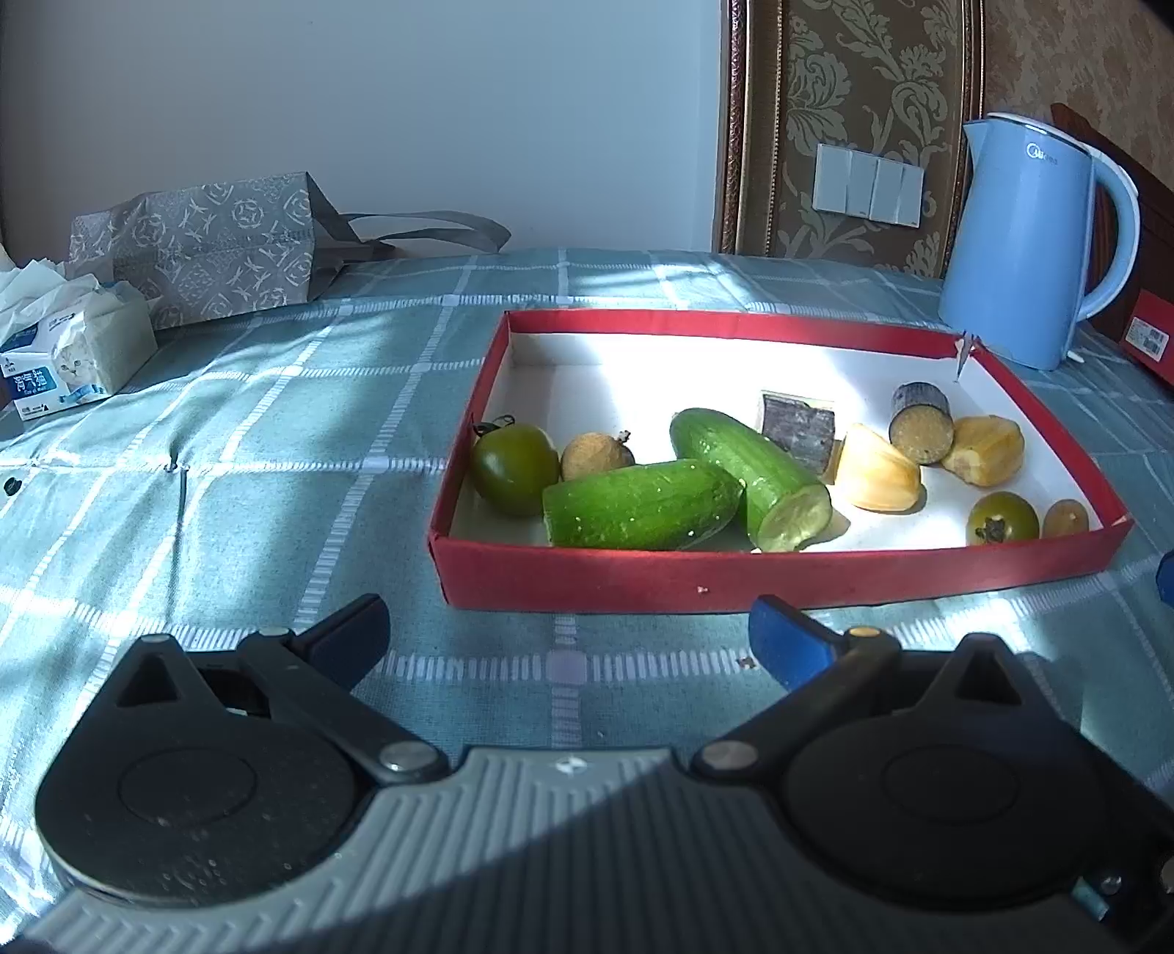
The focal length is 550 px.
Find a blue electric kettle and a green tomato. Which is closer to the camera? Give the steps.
Blue electric kettle: pixel (1017, 269), depth ~ 34.6 cm
Green tomato: pixel (515, 459), depth ~ 20.1 cm
Depths: 20.1 < 34.6
Closer to the camera: green tomato
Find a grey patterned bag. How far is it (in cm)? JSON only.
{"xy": [218, 249], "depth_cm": 38.7}
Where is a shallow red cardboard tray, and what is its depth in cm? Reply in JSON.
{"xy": [483, 574], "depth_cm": 16.5}
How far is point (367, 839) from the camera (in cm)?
4.1
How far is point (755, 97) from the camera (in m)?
0.507
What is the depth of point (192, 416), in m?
0.284
